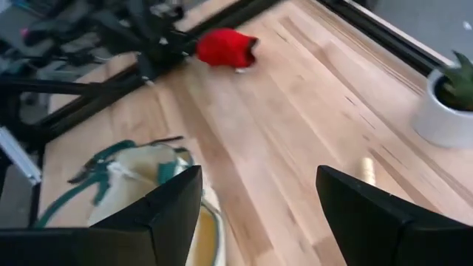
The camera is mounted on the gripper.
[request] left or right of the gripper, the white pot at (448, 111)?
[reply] Going by the photo, right.
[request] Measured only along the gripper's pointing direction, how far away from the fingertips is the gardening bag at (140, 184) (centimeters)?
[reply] About 15 cm, forward only.
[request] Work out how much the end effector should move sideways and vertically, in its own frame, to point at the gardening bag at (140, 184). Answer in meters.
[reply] The gripper should go 0.13 m to the left and 0.10 m down.
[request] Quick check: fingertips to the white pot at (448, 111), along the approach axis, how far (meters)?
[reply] The white pot at (448, 111) is 0.16 m ahead.
